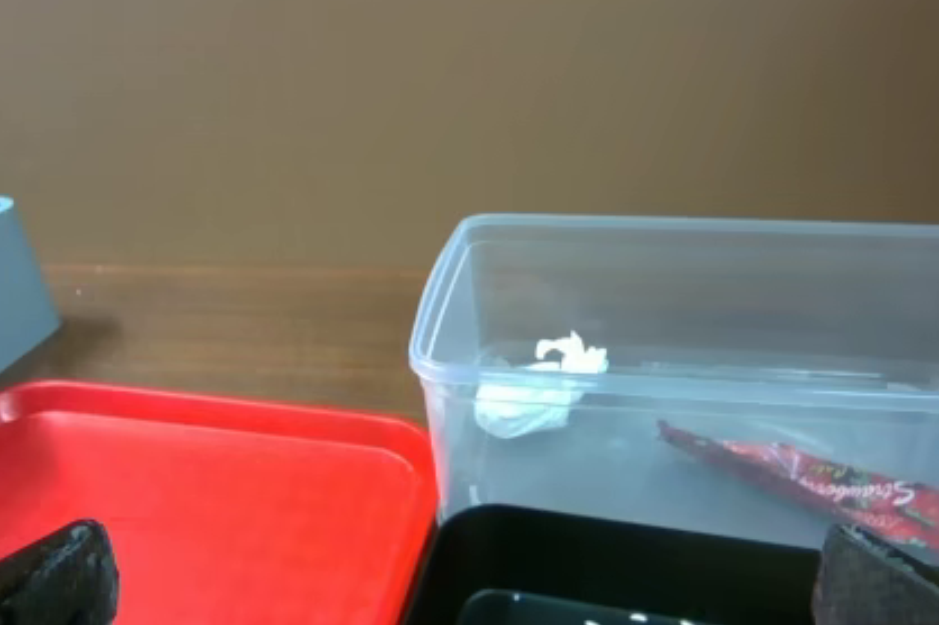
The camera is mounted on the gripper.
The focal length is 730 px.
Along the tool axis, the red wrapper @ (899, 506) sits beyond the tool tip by 165 mm.
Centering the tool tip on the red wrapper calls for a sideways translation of 179 mm to the right.
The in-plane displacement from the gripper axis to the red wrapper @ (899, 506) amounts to 179 mm to the right and 135 mm down.
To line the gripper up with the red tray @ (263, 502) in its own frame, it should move 104 mm to the left and 182 mm down.
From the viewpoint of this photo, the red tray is 372 mm away.
